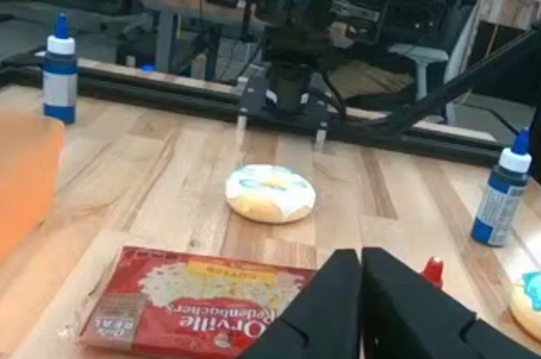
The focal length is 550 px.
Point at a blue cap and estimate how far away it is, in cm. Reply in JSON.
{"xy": [63, 21], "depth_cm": 60.0}
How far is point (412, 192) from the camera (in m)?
0.641
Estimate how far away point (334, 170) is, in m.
0.655
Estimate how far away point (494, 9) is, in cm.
490.0
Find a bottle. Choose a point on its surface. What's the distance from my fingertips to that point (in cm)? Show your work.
Where the fingertips would meet: at (364, 269), depth ≈ 11.0 cm
Bottle: at (507, 182), depth ≈ 52.6 cm
Ahead = object depth - fingertip depth = 52.6 - 11.0 = 41.6 cm
Right of the fingertips ≈ 17.6 cm
Down from the fingertips ≈ -1.0 cm
Distance = √(ahead² + right² + down²) = √(41.6² + 17.6² + (-1.0)²) = 45.2 cm
